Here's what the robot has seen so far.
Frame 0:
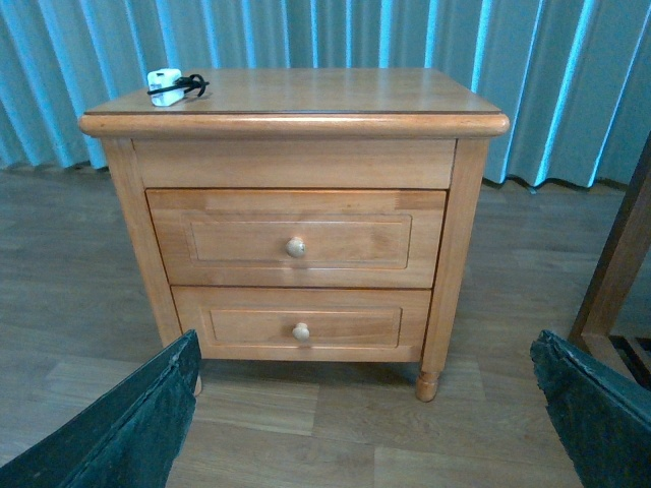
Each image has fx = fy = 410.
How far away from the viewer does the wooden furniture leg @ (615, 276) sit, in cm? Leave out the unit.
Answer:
69.8
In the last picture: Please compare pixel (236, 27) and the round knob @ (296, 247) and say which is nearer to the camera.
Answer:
round knob @ (296, 247)
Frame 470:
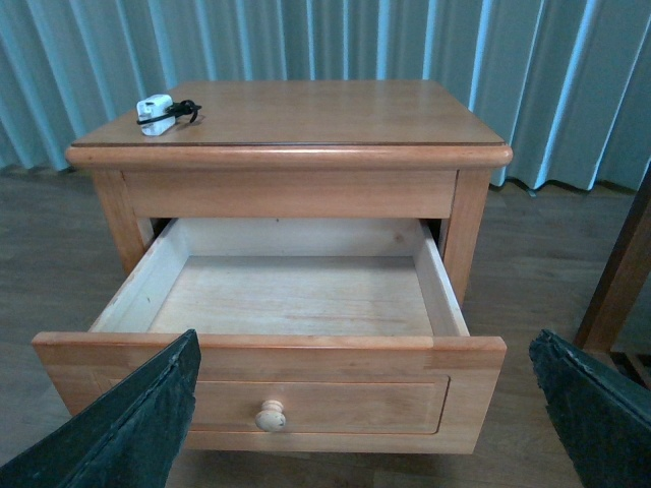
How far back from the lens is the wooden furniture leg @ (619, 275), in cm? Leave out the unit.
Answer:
66.5
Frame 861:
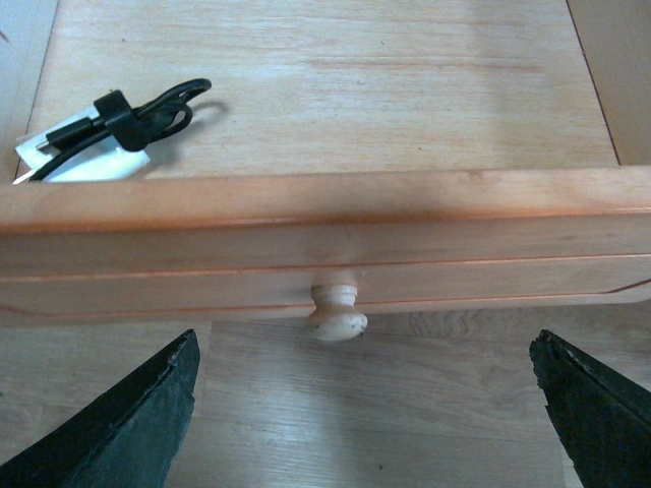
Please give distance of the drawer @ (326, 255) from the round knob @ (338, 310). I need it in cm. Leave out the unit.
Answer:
3.7
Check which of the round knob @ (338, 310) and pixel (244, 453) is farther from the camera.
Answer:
pixel (244, 453)
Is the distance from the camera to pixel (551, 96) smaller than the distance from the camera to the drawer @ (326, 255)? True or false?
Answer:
false
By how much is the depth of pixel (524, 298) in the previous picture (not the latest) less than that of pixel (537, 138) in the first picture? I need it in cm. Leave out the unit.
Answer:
47.7
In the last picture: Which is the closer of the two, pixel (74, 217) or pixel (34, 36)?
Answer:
pixel (74, 217)
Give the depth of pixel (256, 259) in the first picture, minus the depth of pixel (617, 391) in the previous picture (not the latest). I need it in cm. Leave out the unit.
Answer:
47.2
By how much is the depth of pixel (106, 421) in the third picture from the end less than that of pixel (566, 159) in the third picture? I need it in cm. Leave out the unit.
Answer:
16.1
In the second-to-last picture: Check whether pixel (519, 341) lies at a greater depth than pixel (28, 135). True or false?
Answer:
false
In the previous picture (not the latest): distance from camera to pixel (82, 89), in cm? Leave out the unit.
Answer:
148.3
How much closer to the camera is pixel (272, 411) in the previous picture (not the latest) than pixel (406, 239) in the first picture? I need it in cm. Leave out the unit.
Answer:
19.2
